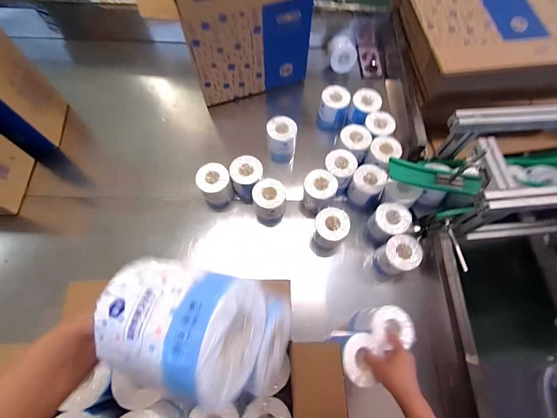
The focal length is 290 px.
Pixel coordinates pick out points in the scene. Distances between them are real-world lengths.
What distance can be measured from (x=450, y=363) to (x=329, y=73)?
3.628 ft

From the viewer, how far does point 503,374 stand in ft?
3.320

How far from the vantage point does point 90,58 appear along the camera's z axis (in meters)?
1.637

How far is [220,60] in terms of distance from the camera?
0.963 metres

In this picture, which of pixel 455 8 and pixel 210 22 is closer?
pixel 210 22

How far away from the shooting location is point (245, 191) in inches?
35.10

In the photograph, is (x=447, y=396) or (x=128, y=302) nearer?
(x=128, y=302)

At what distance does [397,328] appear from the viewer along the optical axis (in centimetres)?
63.8

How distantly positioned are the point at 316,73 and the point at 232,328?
1.317 m

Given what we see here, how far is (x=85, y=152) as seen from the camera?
1116 millimetres

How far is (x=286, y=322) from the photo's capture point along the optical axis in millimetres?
346

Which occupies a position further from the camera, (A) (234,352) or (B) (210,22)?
(B) (210,22)

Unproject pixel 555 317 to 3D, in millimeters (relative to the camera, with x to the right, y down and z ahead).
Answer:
(1595, 625, 1647)

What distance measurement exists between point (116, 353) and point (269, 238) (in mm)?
782

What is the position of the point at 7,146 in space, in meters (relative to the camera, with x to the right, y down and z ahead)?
(-0.845, -0.195, 0.920)

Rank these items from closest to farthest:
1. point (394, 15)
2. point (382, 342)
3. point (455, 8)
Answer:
point (382, 342) → point (455, 8) → point (394, 15)

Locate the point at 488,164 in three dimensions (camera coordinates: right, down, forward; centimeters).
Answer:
(50.4, -10.7, 69.3)

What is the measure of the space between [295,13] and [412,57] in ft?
1.482

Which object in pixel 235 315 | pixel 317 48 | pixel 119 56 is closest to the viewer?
pixel 235 315

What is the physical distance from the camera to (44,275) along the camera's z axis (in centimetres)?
99.2

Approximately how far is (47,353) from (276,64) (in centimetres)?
104.1

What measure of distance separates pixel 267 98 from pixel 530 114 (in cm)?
84.8

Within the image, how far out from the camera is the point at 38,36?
1.183m
